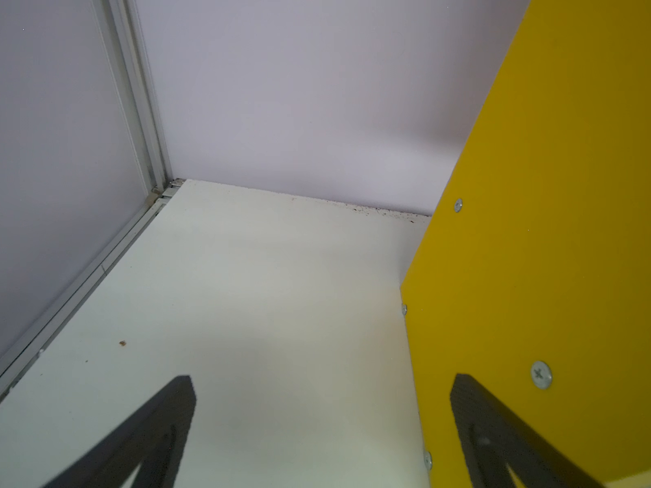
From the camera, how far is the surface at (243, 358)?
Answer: 248 millimetres
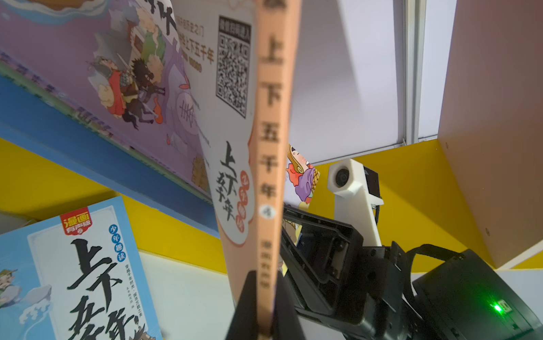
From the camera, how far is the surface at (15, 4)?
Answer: 90 millimetres
